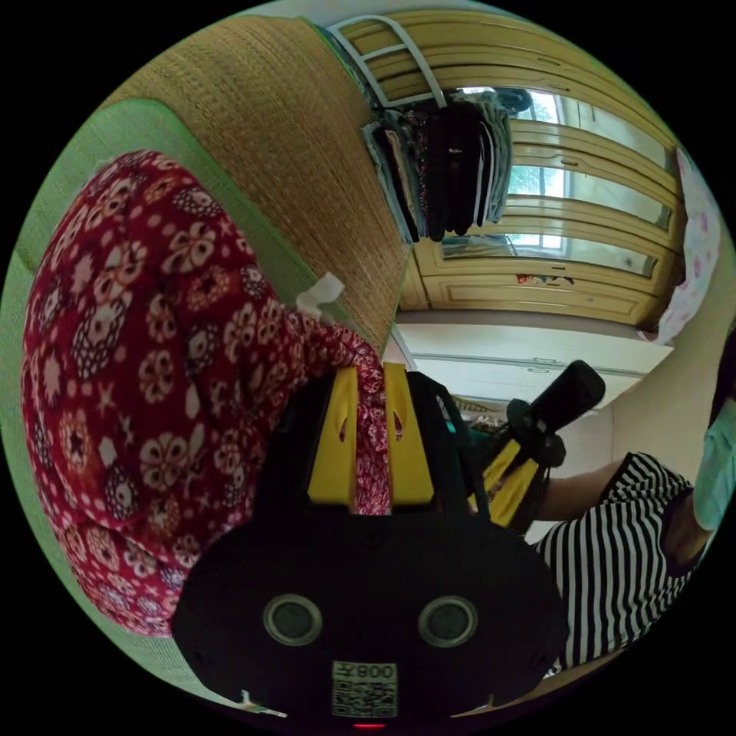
Depth to the surface at [383, 533], please. Round it. 2 inches
How far off is the surface at [404, 533] from whoever took this picture? Round it. 2 inches
How far is the surface at [435, 521] from me, looking through this camera? Round it. 2 inches
More than 3 inches between the camera and the surface at [355, 553]? no
How far away from the viewer does the surface at [403, 540] sit? Round it. 2 inches
